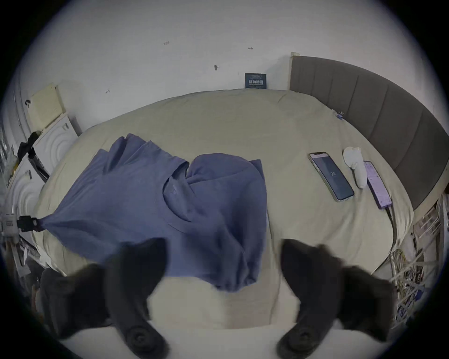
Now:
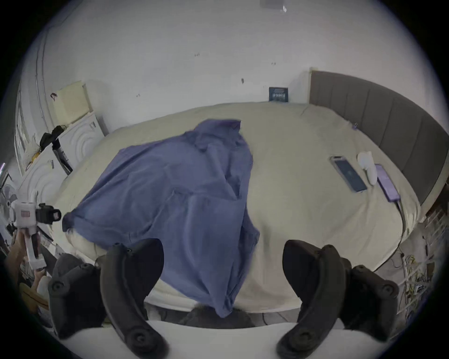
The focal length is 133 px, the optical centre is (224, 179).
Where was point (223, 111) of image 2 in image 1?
[191, 102]
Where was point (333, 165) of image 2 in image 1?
[313, 164]
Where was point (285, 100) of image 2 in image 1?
[262, 87]
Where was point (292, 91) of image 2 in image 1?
[271, 77]
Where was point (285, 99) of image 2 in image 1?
[263, 86]
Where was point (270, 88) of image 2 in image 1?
[246, 75]
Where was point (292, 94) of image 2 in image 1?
[271, 80]
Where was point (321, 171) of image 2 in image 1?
[297, 174]
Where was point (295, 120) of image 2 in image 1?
[270, 109]
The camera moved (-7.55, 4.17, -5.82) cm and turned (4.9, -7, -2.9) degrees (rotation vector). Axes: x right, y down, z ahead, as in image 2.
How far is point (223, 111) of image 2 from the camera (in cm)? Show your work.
Match in image 1: (191, 102)
Lens distortion: too large to triangulate
Depth ≈ 77.0 cm
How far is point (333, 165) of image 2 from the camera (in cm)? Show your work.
Match in image 1: (313, 164)
Lens distortion: too large to triangulate
Depth ≈ 30.5 cm
